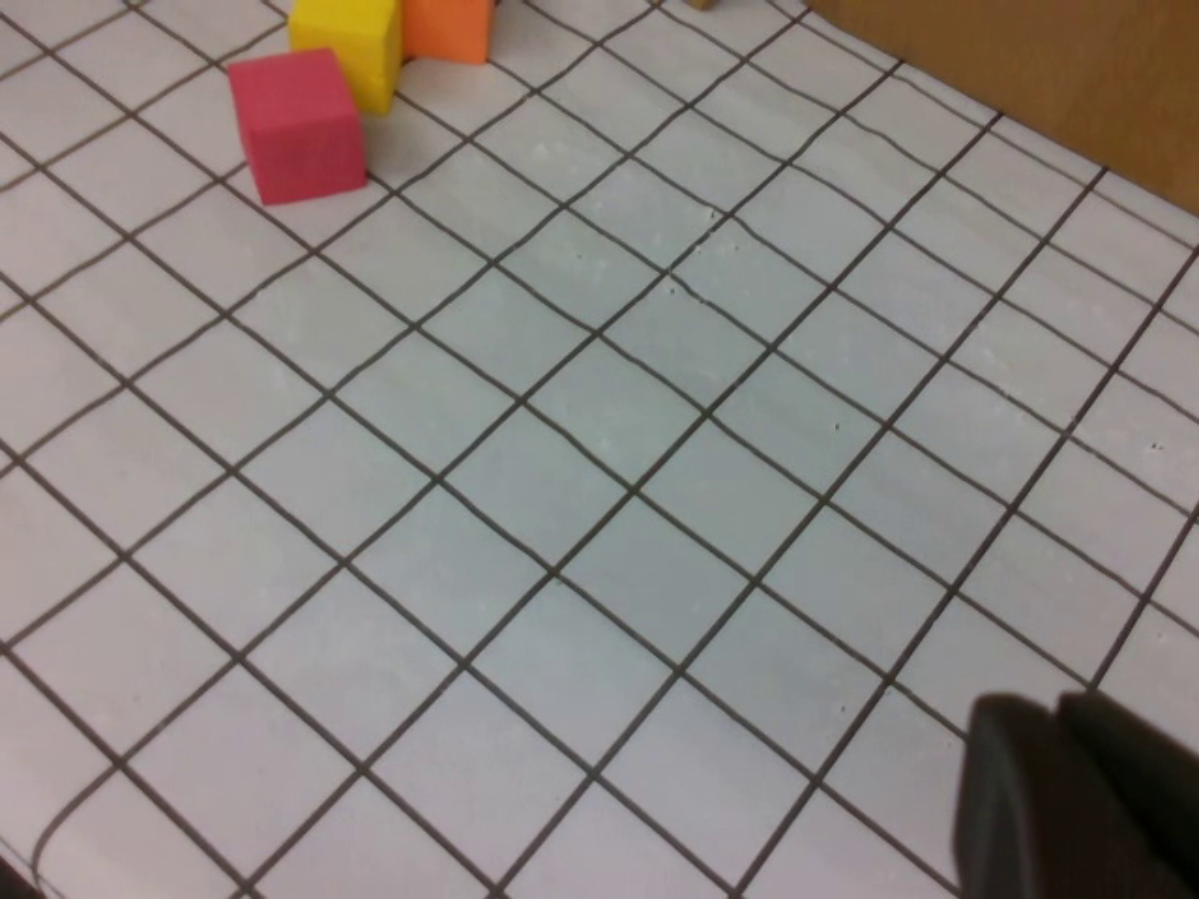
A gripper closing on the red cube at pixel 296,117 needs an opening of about 38 mm.
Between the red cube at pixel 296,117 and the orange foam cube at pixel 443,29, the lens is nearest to the red cube.
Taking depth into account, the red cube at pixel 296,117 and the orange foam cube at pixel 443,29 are 93 mm apart.
